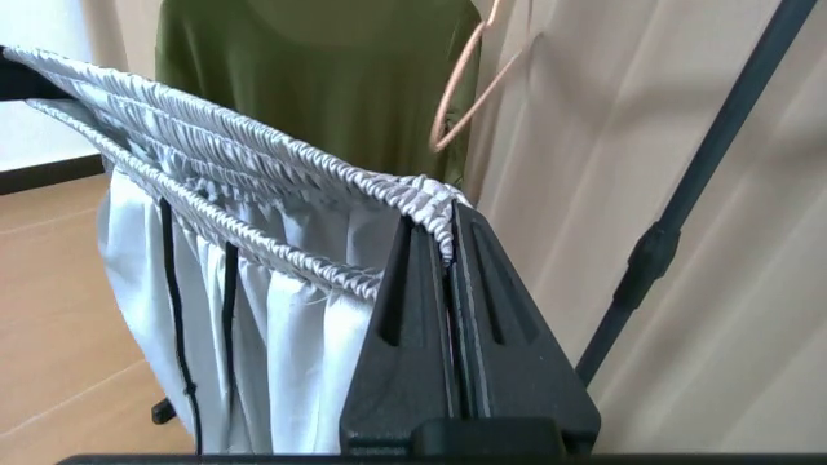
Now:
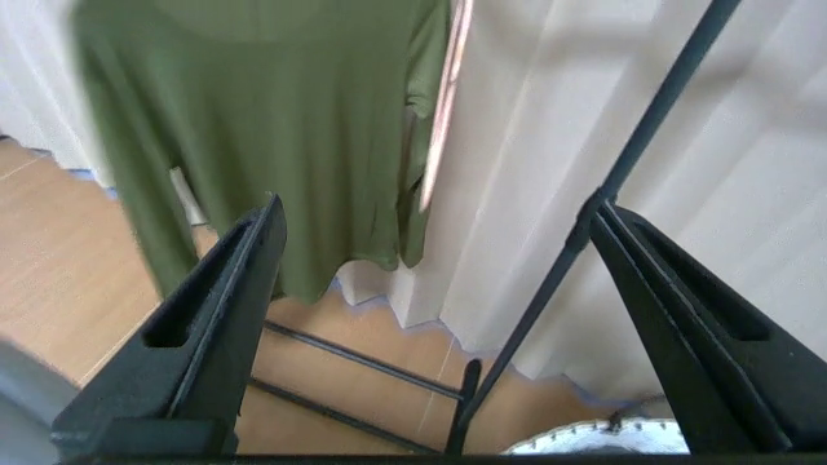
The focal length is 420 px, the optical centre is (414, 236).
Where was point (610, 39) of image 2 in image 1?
[698, 102]
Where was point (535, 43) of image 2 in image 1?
[610, 107]
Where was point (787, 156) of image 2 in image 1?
out of view
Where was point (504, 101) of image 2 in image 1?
[571, 167]
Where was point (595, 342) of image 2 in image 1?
out of view
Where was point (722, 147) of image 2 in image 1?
out of view
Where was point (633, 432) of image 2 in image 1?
out of view
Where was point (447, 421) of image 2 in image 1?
out of view
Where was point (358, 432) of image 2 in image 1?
out of view
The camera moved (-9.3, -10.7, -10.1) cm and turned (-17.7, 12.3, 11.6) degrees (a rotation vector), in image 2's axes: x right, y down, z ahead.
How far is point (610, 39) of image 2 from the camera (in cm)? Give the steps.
In image 1: (698, 102)
Lens distortion: small
Without the rotation = (698, 102) rotated by (17.7, -12.3, -11.6) degrees = (572, -88)
Parallax in y = -88 - 39 = -127 px
Pixels from centre = -88 - 236 = -324 px
Depth = (focal length * move down - pixels from centre * move ahead) / parallax = (420 * (-10.7) - (-324) * (-10.1)) / (-127) = (-4494 - 3272.4) / (-127) = -7766.4 / (-127) = 61.2 cm
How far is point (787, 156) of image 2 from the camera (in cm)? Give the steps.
In image 1: out of view, so can't triangulate
Estimated depth: about 66.2 cm
